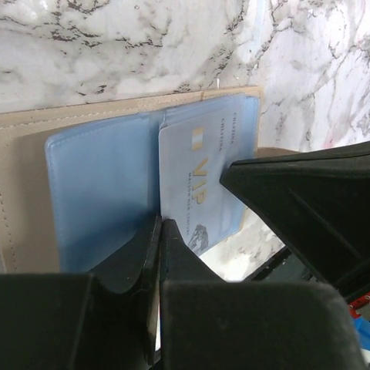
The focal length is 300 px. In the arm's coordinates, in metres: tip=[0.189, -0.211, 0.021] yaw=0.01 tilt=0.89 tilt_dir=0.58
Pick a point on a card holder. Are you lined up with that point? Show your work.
Card holder: pixel (9, 193)
Where the gripper would land, going straight down: (147, 219)
Error right in the picture ≈ -0.060 m
Error up in the picture ≈ 0.038 m
Picture right, in the arm's axes = (cos(yaw), sin(yaw)) = (cos(0.01), sin(0.01)) = (1.000, 0.010)
Picture up, in the arm's axes = (-sin(yaw), cos(yaw)) = (-0.010, 1.000)
Move = error right · picture right + error up · picture up = -0.060 · (1.000, 0.010) + 0.038 · (-0.010, 1.000) = (-0.060, 0.037) m
Target = tip + move = (0.189, -0.211) + (-0.060, 0.037) = (0.129, -0.174) m
Length of the move = √((-0.060)² + 0.037²) = 0.070 m
Lined up (within 0.02 m)? 0.070 ≥ 0.02, so no
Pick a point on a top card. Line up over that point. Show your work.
Top card: pixel (206, 170)
Where the gripper would land, going straight down: (147, 219)
Error right in the picture ≈ 0.034 m
Error up in the picture ≈ 0.020 m
Picture right, in the arm's axes = (cos(yaw), sin(yaw)) = (cos(0.01), sin(0.01)) = (1.000, 0.010)
Picture up, in the arm's axes = (-sin(yaw), cos(yaw)) = (-0.010, 1.000)
Move = error right · picture right + error up · picture up = 0.034 · (1.000, 0.010) + 0.020 · (-0.010, 1.000) = (0.034, 0.020) m
Target = tip + move = (0.189, -0.211) + (0.034, 0.020) = (0.223, -0.191) m
Length of the move = √(0.034² + 0.020²) = 0.039 m
Lined up to begin with (within 0.02 m)? 0.039 ≥ 0.02, so no
